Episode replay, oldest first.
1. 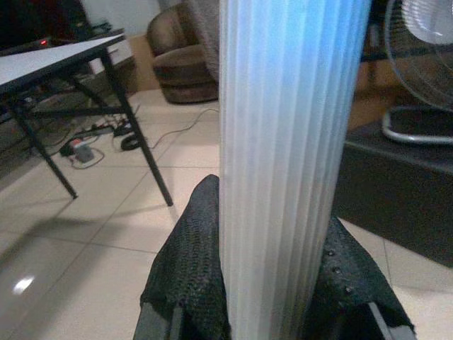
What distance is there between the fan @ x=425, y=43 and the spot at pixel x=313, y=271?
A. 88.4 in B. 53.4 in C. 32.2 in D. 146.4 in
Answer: C.
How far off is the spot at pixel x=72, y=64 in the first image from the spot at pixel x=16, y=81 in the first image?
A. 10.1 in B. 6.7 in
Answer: B.
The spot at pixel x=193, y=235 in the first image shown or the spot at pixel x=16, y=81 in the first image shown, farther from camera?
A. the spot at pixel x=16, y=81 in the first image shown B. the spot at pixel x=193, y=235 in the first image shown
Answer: A.
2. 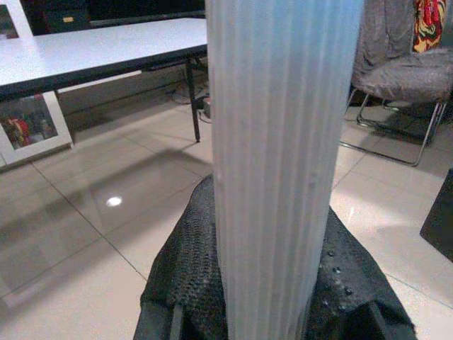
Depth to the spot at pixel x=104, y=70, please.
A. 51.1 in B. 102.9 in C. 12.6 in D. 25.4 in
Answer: D.
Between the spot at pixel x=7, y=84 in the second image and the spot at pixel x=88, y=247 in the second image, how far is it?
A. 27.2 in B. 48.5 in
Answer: A.
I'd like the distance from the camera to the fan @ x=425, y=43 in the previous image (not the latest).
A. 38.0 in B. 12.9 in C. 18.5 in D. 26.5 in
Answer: D.
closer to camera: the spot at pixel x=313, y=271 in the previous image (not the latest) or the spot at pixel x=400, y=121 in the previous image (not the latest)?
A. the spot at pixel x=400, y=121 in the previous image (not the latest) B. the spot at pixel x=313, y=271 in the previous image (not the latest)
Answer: B.
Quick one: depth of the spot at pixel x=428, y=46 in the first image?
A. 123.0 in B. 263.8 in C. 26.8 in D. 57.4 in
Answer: C.
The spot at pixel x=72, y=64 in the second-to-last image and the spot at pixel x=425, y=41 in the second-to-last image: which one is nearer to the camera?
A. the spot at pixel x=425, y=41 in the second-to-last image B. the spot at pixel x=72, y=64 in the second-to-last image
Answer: A.
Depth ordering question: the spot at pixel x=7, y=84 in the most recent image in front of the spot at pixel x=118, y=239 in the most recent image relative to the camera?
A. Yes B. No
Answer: A.
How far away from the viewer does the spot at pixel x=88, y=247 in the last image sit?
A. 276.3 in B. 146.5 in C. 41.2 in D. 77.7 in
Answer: C.
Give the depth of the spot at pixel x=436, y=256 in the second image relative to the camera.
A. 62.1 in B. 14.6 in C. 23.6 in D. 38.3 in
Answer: D.
